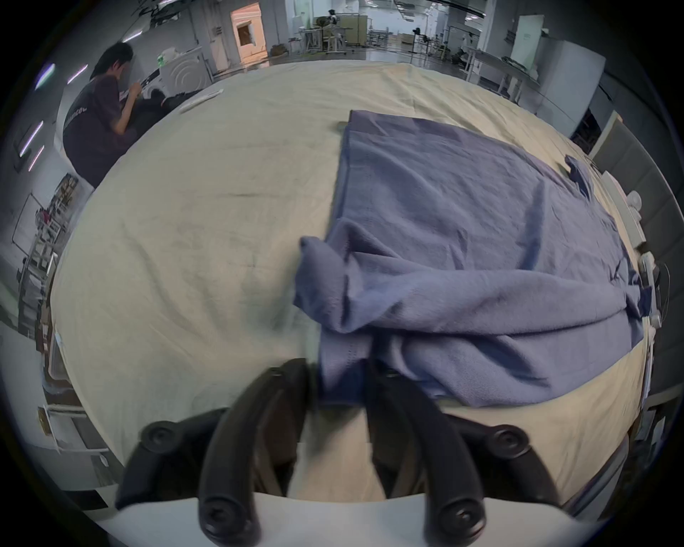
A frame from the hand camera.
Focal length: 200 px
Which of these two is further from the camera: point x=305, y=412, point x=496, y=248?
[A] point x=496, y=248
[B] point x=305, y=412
[A]
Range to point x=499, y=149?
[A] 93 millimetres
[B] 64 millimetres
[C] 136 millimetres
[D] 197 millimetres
[D]
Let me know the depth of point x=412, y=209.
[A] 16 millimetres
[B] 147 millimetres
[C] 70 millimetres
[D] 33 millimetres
[B]
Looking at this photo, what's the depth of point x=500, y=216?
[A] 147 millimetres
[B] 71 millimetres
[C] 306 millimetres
[A]
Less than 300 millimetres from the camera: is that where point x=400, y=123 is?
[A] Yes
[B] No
[A]
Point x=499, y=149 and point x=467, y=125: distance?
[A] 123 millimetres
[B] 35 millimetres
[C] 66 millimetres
[C]
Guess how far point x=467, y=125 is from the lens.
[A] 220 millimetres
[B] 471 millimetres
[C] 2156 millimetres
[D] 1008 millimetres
[A]
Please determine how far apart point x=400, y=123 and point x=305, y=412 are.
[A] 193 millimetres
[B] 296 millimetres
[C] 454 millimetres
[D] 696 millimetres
[B]
